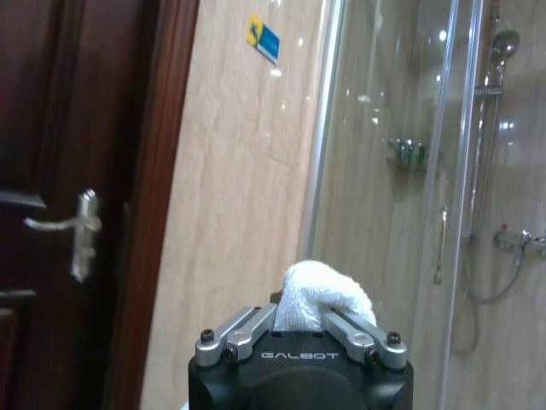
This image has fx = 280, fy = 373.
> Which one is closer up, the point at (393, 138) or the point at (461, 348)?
the point at (393, 138)
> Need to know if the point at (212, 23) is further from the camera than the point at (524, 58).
no
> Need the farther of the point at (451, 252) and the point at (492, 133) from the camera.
the point at (492, 133)
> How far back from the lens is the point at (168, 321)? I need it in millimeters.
661 mm
